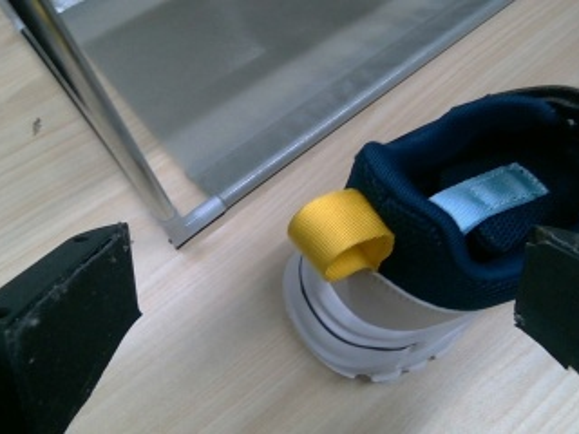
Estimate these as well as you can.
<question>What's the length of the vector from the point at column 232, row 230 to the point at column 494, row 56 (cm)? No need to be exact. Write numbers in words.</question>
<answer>Twenty-two centimetres.</answer>
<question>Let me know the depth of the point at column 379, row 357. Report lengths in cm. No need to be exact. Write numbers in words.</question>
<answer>Seventeen centimetres.</answer>
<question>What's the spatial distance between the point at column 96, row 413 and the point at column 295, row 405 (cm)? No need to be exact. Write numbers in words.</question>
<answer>Ten centimetres.</answer>
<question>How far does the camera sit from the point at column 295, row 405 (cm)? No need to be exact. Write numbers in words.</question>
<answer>Eighteen centimetres.</answer>
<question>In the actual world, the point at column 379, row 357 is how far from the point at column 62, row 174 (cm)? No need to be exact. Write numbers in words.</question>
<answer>Twenty-two centimetres.</answer>
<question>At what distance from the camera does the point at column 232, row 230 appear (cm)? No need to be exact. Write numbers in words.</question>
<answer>Twenty-three centimetres.</answer>
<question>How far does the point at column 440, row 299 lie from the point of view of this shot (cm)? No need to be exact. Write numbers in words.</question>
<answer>Twelve centimetres.</answer>
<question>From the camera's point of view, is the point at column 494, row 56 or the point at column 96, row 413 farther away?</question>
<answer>The point at column 494, row 56.</answer>
